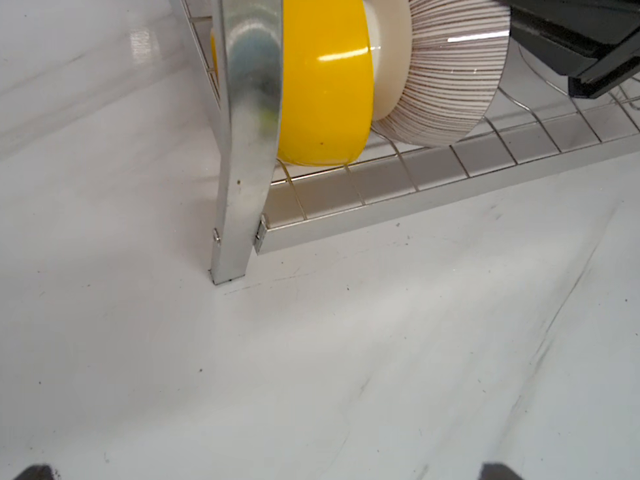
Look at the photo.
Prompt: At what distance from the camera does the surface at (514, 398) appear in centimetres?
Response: About 28.9 centimetres from the camera.

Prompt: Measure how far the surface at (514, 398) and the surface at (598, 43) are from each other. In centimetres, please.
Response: Roughly 18.9 centimetres.

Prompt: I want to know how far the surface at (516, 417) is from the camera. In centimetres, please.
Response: The surface at (516, 417) sits about 28.4 centimetres away.

